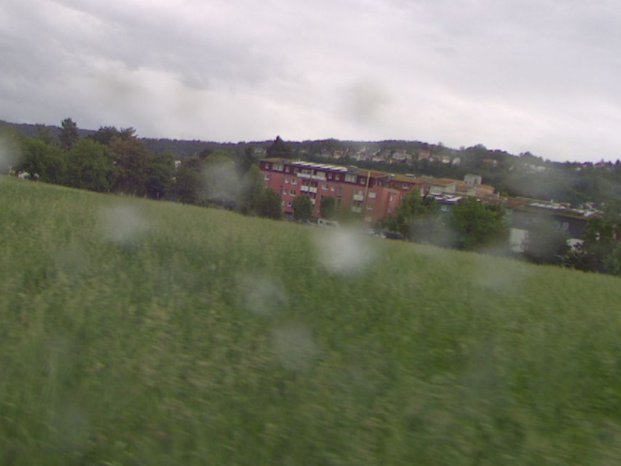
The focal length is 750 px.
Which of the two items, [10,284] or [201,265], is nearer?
[10,284]

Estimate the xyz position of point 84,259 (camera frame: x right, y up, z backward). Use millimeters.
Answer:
(-2407, -289, -7746)

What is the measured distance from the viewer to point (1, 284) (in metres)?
6.64

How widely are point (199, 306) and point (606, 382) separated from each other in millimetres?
3312

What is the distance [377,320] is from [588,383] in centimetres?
187

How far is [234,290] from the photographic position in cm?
833

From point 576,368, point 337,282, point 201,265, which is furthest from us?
point 201,265

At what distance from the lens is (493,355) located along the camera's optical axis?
21.4ft

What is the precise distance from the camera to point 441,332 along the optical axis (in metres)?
6.27

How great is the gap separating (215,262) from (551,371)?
194 inches

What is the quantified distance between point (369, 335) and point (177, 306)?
5.96ft

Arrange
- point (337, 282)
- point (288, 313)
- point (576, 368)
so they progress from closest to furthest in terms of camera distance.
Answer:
point (576, 368)
point (288, 313)
point (337, 282)

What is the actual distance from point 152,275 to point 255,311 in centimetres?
139

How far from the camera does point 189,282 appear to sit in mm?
8715

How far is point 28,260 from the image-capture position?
783cm

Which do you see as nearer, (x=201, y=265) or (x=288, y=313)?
(x=288, y=313)

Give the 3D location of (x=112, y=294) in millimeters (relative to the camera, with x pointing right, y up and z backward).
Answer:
(-1827, -552, -6774)

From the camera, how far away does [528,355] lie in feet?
19.8

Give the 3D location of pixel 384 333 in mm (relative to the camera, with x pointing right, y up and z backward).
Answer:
(647, -897, -7390)

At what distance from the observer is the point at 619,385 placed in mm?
6304

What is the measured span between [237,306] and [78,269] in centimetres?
165

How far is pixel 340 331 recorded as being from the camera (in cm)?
680
